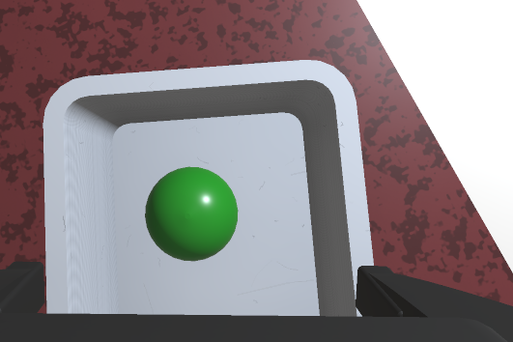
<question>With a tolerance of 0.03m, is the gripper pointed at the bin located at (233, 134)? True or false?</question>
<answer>False</answer>
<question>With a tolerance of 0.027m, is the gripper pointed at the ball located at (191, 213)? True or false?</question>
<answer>True</answer>
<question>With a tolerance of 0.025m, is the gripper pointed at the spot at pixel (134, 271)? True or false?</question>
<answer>False</answer>
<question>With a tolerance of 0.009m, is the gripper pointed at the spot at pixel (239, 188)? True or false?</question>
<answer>False</answer>
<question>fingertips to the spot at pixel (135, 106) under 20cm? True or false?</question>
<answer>True</answer>
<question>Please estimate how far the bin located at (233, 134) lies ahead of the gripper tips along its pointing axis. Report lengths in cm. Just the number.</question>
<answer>8.2</answer>
